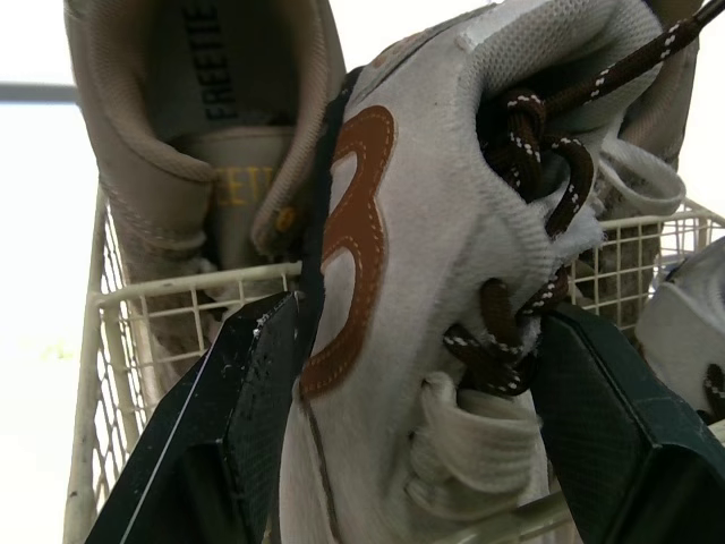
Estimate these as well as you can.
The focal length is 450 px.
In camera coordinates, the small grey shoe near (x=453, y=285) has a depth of 8 centimetres.
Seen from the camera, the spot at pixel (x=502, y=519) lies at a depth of 10 centimetres.
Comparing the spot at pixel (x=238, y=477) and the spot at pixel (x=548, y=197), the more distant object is the spot at pixel (x=548, y=197).
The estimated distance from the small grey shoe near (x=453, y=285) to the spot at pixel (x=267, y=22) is 11 centimetres.
